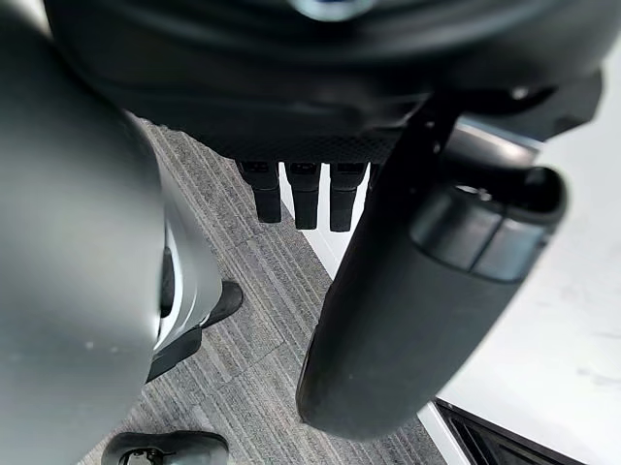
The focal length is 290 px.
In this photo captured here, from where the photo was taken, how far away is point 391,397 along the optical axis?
0.189 ft

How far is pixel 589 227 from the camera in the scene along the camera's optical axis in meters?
0.168

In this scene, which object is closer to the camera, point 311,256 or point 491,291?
point 491,291

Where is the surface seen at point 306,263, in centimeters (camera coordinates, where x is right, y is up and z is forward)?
(-3.9, -3.6, 60.4)

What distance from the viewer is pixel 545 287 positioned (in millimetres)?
212

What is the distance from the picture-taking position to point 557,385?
24.9cm

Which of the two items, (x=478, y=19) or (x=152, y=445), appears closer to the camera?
(x=478, y=19)

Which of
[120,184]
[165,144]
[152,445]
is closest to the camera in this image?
[120,184]

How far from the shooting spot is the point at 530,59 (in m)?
0.043

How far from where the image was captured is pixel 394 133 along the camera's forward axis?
0.064 meters

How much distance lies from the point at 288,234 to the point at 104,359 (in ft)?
1.793

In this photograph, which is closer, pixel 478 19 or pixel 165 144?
pixel 478 19

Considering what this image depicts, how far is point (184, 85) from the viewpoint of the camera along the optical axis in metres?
0.048

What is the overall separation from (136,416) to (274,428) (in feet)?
0.778

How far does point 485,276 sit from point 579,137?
16.7 centimetres

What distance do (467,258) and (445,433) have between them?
0.632 meters

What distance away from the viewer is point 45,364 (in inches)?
2.00

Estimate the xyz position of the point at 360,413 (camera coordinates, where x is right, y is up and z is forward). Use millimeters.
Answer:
(8, -35, 62)

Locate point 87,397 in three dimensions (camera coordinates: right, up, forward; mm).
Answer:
(-51, -32, 61)

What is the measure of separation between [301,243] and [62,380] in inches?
21.91

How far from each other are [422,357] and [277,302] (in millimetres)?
544

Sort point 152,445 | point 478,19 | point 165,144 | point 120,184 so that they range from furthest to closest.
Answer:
point 165,144 → point 152,445 → point 120,184 → point 478,19

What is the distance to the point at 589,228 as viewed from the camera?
0.554 ft
